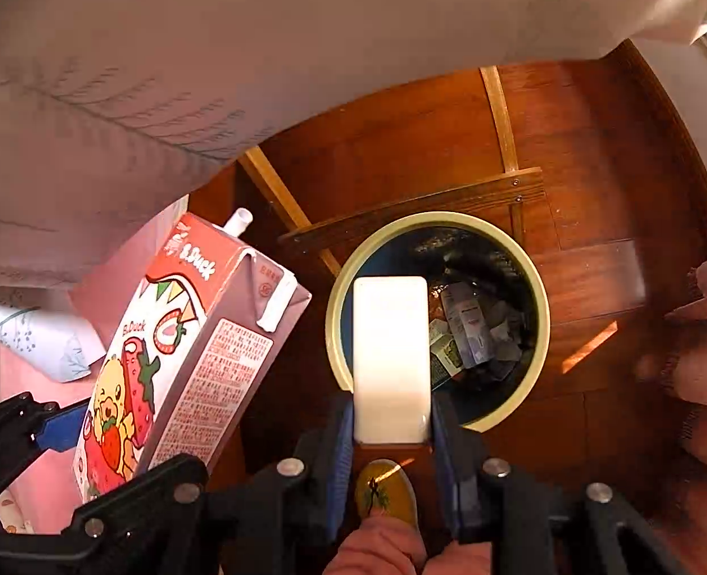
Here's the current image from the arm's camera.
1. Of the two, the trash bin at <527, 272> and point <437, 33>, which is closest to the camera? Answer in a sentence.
Point <437, 33> is closer.
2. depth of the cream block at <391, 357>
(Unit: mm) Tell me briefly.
Approximately 108 mm.
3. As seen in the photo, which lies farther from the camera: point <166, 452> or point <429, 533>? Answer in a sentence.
The more distant is point <429, 533>.
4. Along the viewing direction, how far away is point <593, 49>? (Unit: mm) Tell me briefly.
Close to 67 mm.
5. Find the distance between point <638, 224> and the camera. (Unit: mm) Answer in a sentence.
I'd estimate 439 mm.
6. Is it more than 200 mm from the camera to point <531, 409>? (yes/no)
yes
